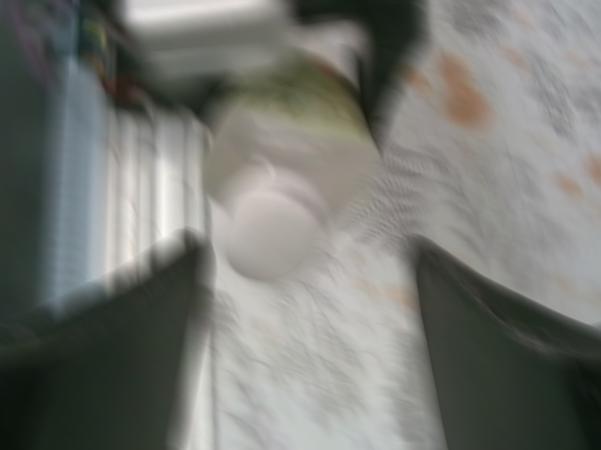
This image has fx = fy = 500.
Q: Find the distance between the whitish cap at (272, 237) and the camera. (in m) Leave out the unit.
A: 0.139
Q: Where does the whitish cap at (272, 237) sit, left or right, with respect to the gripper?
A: left
